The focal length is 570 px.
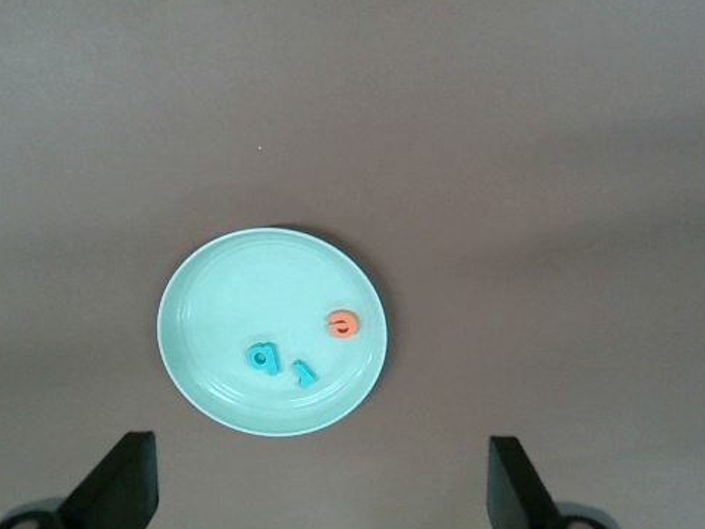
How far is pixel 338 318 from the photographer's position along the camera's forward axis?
50.6 centimetres

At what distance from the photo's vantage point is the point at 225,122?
1.501ft

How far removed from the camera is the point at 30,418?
1.836 feet

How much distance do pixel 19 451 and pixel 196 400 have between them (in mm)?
207

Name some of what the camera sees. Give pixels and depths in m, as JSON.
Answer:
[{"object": "green plate", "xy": [237, 328], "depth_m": 0.515}]

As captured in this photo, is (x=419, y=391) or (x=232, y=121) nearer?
(x=232, y=121)

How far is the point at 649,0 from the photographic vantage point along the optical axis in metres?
0.417

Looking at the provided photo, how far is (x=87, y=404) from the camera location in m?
0.553

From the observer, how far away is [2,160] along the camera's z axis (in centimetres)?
47.4

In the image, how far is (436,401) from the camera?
54.0 centimetres

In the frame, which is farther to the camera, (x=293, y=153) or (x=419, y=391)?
(x=419, y=391)

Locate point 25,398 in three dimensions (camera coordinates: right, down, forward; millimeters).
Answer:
(-313, 128, 552)

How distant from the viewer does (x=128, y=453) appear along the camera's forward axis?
5.42 inches

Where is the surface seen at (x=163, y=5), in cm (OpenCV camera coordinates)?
(-14.5, -19.9, 42.9)

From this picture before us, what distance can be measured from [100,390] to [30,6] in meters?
0.338

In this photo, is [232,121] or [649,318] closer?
[232,121]

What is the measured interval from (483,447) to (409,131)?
1.029 ft

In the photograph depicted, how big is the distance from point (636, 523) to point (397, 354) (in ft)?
1.039
